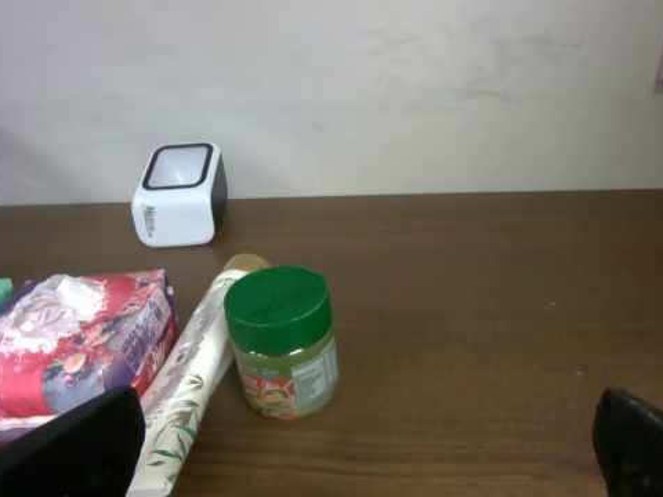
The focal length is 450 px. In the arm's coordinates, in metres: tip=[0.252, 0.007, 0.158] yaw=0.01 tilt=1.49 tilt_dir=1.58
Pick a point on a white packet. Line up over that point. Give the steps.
White packet: pixel (176, 398)
Going straight down, the gripper lands: below the picture
Offset right in the picture ≈ -0.121 m
Offset up in the picture ≈ 0.125 m
Picture right, in the arm's axes = (cos(yaw), sin(yaw)) = (cos(0.01), sin(0.01)) = (1.000, 0.010)
Picture up, in the arm's axes = (-sin(yaw), cos(yaw)) = (-0.010, 1.000)
Move = offset right · picture right + offset up · picture up = -0.121 · (1.000, 0.010) + 0.125 · (-0.010, 1.000) = (-0.122, 0.124) m
Goal = tip + move = (0.252, 0.007) + (-0.122, 0.124) = (0.130, 0.131) m
Distance to move = √((-0.122)² + 0.124²) = 0.174 m
Already lined up (within 0.02 m)? 0.174 ≥ 0.02, so no
